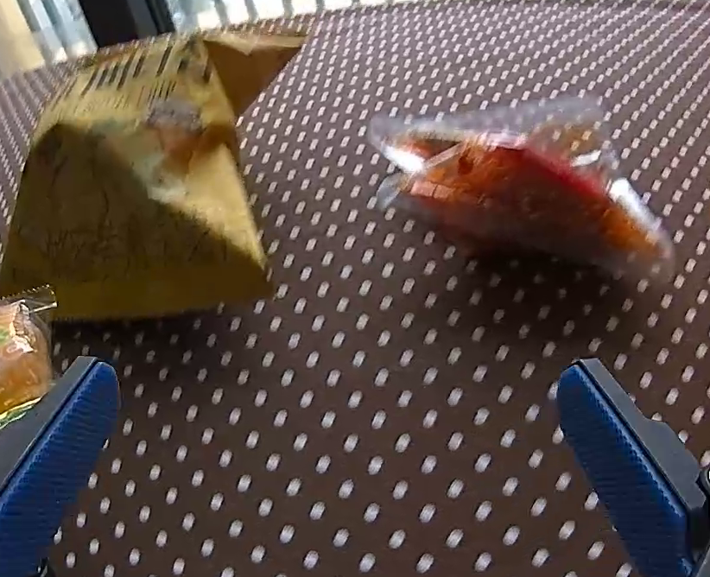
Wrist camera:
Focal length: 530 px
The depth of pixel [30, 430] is 8 cm.
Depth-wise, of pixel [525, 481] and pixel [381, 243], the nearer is pixel [525, 481].
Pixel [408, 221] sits 22 cm from the camera.
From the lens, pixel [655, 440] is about 8 cm away.
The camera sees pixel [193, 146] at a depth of 20 cm.
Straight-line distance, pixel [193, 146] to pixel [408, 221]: 9 cm.
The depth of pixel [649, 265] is 19 cm.
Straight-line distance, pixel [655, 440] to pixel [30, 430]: 11 cm.
